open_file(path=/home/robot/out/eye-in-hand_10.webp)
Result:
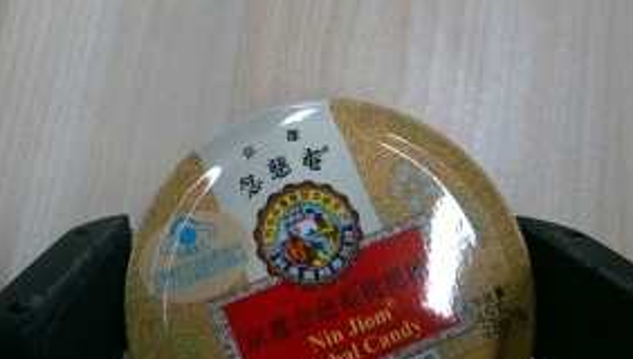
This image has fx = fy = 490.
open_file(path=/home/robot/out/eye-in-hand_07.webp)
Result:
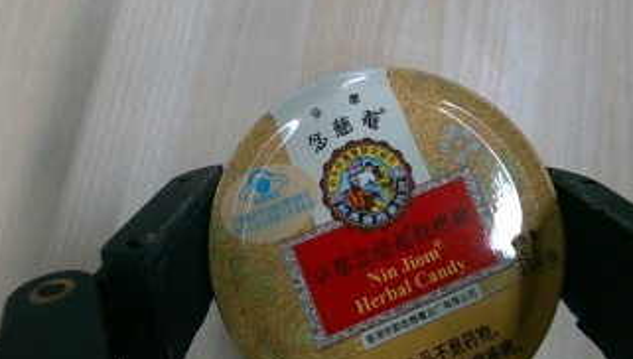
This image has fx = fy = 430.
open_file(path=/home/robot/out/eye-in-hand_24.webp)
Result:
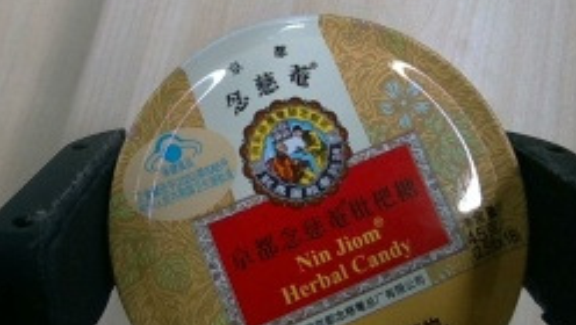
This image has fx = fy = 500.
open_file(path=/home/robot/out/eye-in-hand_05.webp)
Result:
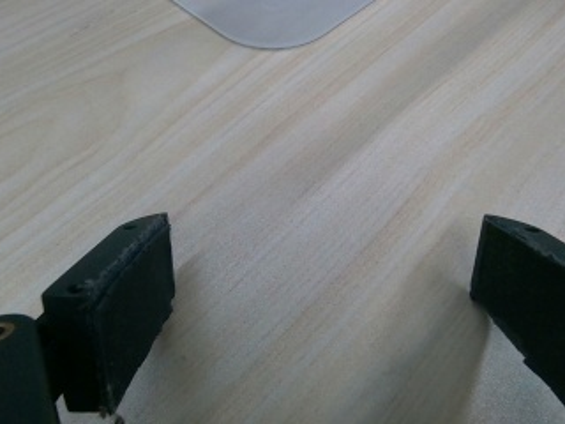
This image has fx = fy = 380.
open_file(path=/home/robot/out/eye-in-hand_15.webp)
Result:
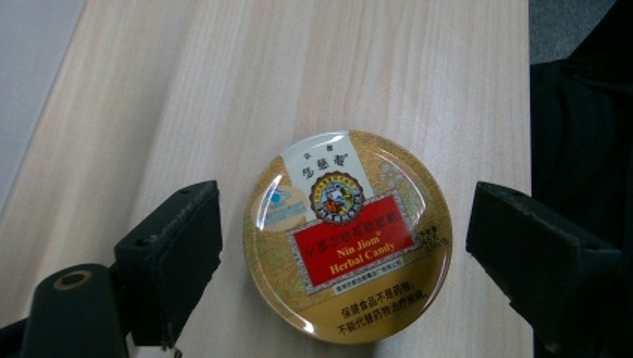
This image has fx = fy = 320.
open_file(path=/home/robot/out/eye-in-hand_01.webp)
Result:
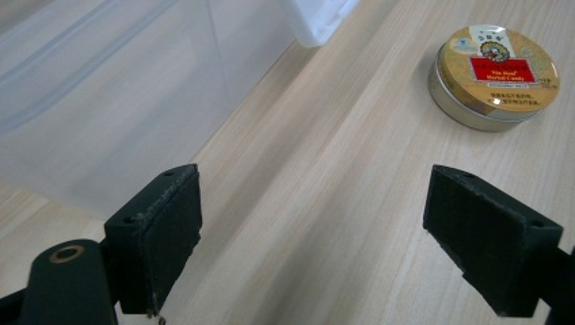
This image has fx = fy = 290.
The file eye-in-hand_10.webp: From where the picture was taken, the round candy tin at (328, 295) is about 70 mm away.
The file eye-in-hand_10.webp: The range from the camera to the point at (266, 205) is 72 mm.
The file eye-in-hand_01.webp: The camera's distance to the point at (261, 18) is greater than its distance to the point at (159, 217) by 153 mm.
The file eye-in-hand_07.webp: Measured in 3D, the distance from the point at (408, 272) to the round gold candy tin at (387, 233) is 8 mm.
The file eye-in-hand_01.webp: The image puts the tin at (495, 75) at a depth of 176 mm.
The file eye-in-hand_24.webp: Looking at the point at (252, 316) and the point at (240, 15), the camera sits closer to the point at (252, 316).
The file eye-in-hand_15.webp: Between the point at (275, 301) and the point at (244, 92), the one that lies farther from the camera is the point at (244, 92).
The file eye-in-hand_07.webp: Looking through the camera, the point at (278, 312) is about 77 mm away.
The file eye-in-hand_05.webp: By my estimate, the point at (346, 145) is 127 mm from the camera.
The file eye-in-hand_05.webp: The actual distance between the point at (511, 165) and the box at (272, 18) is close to 107 mm.
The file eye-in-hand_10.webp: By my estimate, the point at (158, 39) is 114 mm from the camera.
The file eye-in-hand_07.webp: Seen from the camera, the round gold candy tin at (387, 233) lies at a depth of 78 mm.
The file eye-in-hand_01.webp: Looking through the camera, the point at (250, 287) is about 144 mm away.
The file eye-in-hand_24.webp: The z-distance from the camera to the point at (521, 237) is 83 mm.
